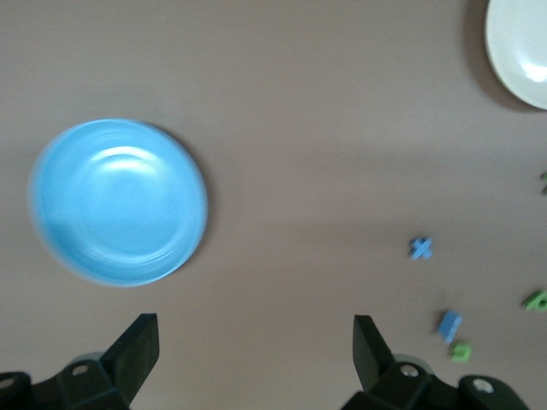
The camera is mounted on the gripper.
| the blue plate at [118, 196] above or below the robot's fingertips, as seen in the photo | above |
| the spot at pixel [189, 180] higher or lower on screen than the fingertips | higher |
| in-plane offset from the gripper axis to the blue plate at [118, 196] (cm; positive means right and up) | -18.0, 5.7 |
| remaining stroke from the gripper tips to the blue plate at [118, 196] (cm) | 23.7 |
